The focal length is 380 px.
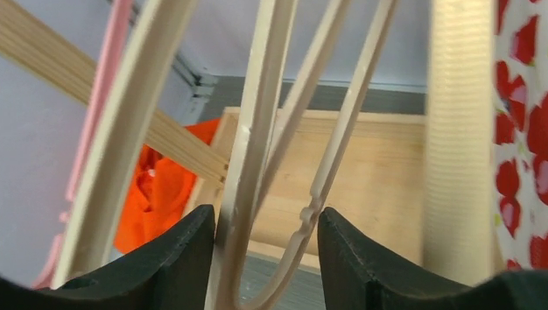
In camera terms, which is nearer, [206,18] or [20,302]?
[20,302]

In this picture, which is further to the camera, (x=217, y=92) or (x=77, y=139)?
(x=217, y=92)

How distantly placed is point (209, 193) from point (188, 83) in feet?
1.068

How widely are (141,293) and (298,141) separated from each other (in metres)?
0.586

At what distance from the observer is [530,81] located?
0.216 m

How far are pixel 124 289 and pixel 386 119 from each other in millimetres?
524

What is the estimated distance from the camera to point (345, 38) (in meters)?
0.587

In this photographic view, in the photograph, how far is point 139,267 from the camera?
84 millimetres

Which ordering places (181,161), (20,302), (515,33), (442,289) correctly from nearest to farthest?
(20,302), (442,289), (515,33), (181,161)

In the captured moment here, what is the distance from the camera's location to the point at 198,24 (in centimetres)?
69.0

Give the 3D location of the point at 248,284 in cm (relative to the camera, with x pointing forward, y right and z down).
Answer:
(56.7, -3.9, 19.6)

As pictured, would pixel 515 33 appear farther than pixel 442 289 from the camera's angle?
Yes

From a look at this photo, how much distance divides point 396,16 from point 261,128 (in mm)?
468

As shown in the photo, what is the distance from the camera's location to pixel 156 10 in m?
0.116

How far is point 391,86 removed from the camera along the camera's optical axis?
641mm

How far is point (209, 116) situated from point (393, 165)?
0.387 metres

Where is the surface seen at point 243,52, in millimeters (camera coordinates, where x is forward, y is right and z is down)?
(721, -57, -192)

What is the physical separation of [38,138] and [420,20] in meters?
0.600

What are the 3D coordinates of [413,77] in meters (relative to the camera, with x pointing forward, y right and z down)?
(0.612, 0.223, -0.124)

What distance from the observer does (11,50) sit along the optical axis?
0.339m

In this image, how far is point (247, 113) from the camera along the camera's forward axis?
4.94 inches

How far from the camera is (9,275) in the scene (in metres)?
0.586

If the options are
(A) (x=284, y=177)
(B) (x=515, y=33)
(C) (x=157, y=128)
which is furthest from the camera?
(A) (x=284, y=177)
